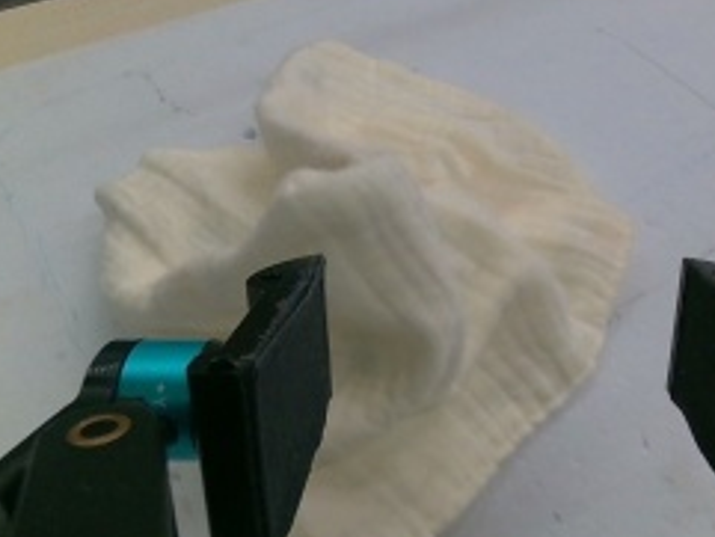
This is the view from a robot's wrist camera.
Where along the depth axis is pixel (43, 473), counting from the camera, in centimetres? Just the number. 6.5
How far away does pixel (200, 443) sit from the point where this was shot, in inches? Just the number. 2.9
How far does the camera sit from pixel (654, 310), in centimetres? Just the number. 22.1
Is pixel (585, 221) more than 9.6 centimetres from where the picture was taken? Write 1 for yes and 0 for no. 1
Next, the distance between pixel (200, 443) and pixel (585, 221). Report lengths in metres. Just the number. 0.187
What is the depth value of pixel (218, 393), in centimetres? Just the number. 7.3
